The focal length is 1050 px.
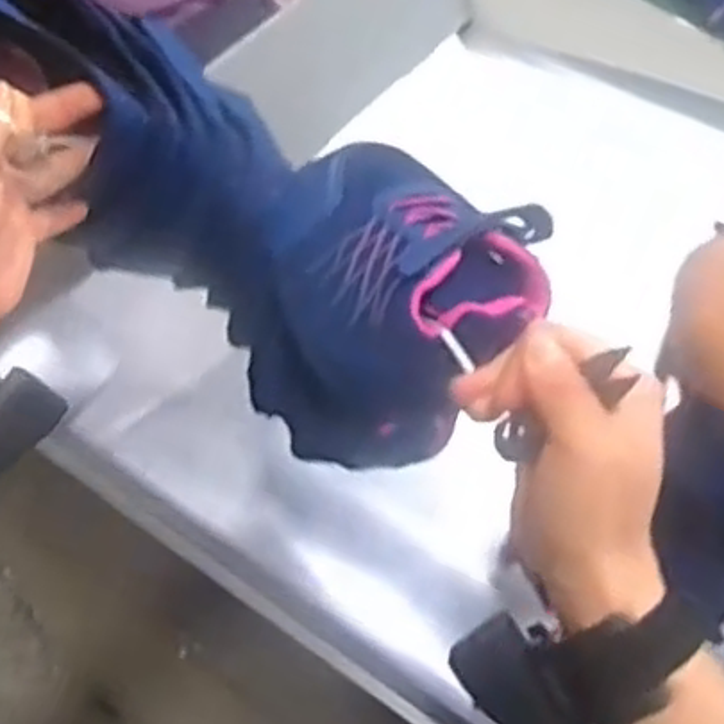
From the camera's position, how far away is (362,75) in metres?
1.026

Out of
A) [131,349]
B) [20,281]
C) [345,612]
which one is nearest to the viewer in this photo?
[20,281]

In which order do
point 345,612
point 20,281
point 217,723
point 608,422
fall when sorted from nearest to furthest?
point 608,422 → point 20,281 → point 345,612 → point 217,723

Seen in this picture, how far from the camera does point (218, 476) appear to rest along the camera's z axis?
82.1 cm

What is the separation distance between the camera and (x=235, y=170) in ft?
1.895

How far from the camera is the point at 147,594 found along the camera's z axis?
4.898 ft

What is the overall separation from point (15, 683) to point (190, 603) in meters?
0.261

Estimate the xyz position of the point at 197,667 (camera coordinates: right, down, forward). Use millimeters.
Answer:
(-226, 419, 1451)

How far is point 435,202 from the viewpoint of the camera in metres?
0.544

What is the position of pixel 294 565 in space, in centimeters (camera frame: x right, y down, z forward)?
(-5.1, 15.4, 79.8)

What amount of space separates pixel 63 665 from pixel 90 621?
0.068m

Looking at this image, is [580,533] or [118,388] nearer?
[580,533]

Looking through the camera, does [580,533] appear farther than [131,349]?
No

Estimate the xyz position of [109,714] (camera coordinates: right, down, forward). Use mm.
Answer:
(-344, 479, 1438)

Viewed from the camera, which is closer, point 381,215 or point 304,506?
point 381,215

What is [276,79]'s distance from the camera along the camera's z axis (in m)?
0.946

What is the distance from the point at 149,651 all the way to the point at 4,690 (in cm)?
20.4

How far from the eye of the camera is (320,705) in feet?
4.672

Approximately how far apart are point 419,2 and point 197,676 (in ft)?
3.051

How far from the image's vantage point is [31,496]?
1.518 m

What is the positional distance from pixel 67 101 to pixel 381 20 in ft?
1.912

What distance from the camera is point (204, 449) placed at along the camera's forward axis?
830 mm

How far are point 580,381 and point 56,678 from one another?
1.253 metres
